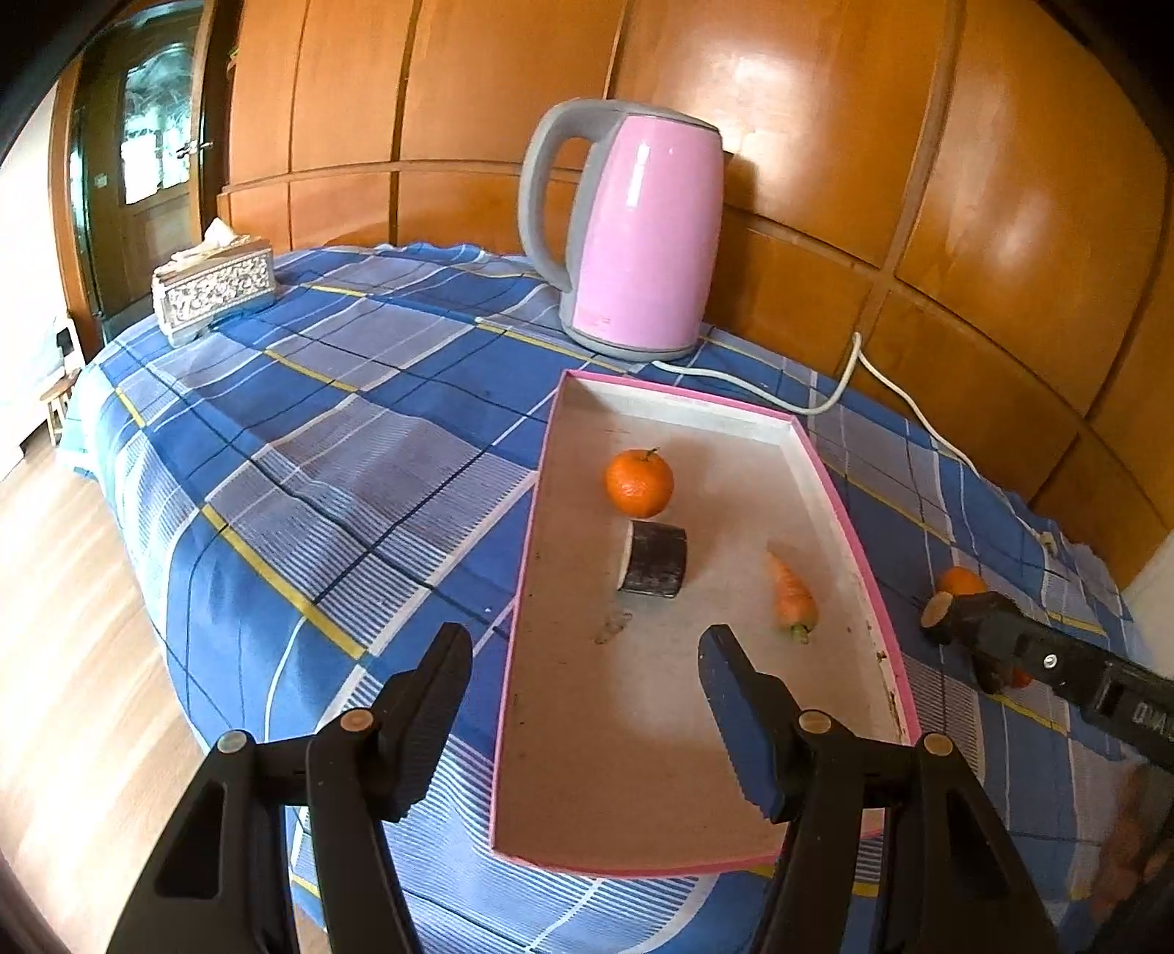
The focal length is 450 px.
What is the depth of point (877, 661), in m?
0.191
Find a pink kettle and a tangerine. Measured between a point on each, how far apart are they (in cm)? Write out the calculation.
Pink kettle: pixel (646, 213), depth: about 31.5 cm
Tangerine: pixel (637, 478), depth: about 23.9 cm
Difference in the image plane: about 23.2 cm
Depth difference = 31.5 - 23.9 = 7.6 cm
Straight-line distance = sqrt(difference in the image plane^2 + depth difference^2) = sqrt(23.2^2 + 7.6^2) = 24.4 cm
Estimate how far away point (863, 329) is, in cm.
44.7
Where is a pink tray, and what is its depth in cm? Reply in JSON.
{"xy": [613, 776], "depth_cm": 15.7}
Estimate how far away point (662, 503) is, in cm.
24.7
